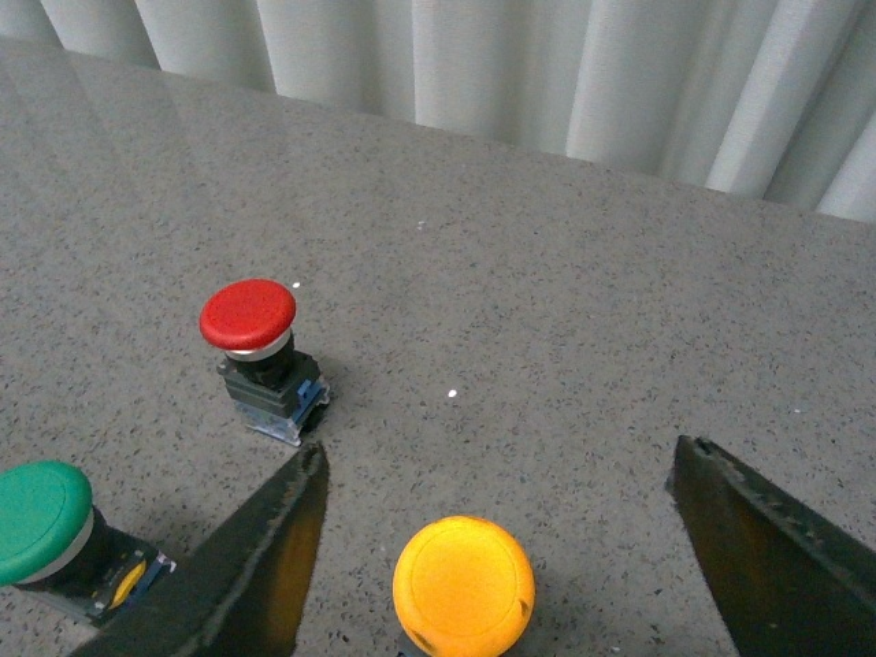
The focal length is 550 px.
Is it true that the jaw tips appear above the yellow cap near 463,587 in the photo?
yes
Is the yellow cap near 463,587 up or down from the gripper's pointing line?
down
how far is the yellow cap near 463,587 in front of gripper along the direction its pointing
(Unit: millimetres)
16
